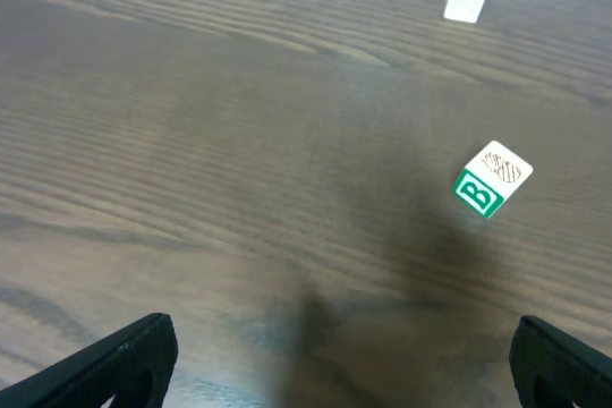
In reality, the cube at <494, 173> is 4 cm wide.
